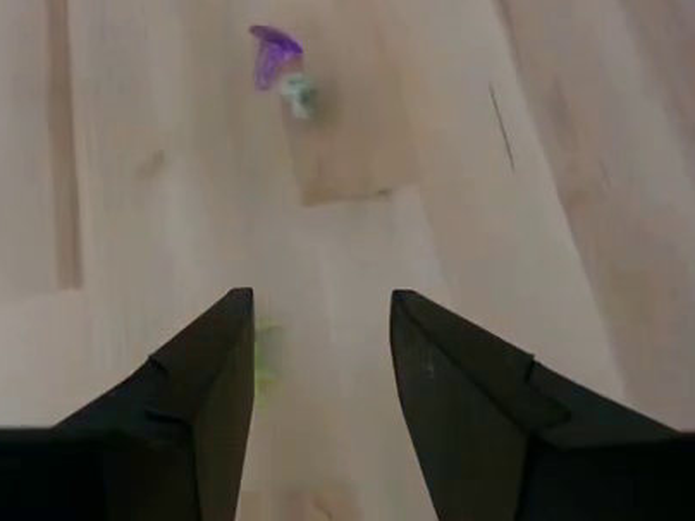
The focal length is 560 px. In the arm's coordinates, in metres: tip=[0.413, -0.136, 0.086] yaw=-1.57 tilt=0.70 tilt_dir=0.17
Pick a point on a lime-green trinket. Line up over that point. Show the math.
Lime-green trinket: pixel (267, 356)
Going straight down, the gripper lands at: (340, 356)
Gap right in the picture ≈ -0.025 m
Gap up in the picture ≈ 0.000 m
Picture right, in the arm's axes = (cos(yaw), sin(yaw)) = (cos(-1.57), sin(-1.57)) = (0.001, -1.000)
Picture up, in the arm's axes = (-sin(yaw), cos(yaw)) = (1.000, 0.001)
Move = gap right * picture right + gap up * picture up = -0.025 * (0.001, -1.000) + 0.000 * (1.000, 0.001) = (0.000, 0.025) m
Target = tip + move = (0.413, -0.136) + (0.000, 0.025) = (0.413, -0.111) m
Distance to move = sqrt(0.000^2 + 0.025^2) = 0.025 m
Lined up to begin with (within 0.02 m)? 0.025 >= 0.02, so no
